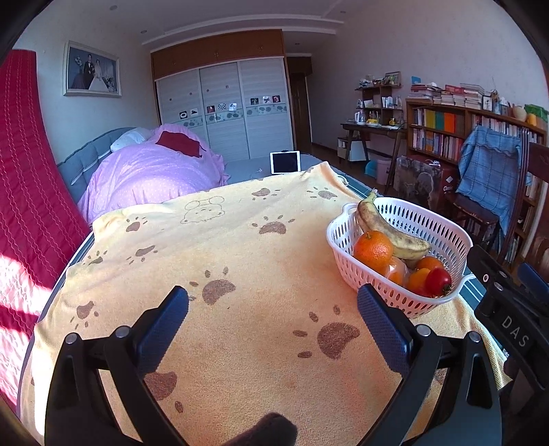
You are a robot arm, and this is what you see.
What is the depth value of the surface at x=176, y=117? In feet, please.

approximately 10.3 feet

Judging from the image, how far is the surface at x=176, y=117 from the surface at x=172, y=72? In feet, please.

approximately 3.0 feet

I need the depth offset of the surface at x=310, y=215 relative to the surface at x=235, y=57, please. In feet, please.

approximately -7.9 feet

